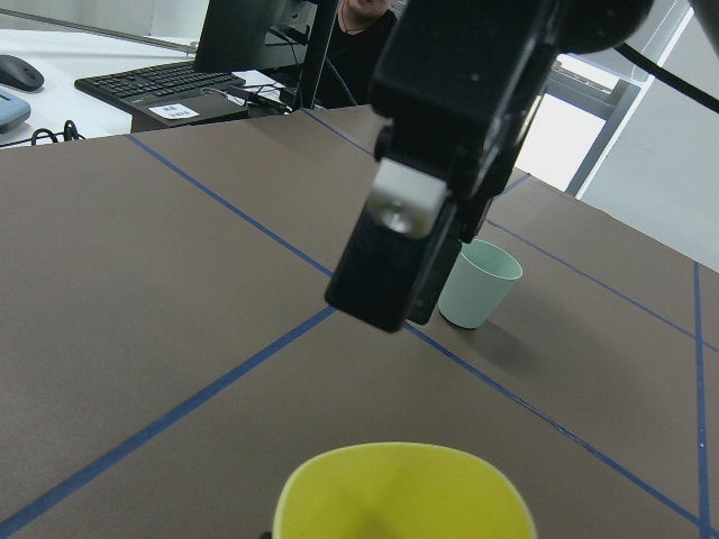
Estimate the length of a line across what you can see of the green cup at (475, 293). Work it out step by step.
Physical size: about 10.4 cm
Edge pixels: (459, 326), (498, 248)
Size in the image = sqrt((498 - 459)^2 + (326 - 248)^2) = 87 px
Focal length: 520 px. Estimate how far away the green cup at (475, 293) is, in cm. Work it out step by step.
Depth = focal length * physical size / size in the image = 520 * 10.4 / 87 = 62.2 cm
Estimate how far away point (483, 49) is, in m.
0.11
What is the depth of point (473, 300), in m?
0.57
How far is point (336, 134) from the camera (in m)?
0.99
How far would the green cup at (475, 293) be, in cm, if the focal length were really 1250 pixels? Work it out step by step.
Depth = focal length * physical size / size in the image = 1250 * 10.4 / 87 = 149.4 cm
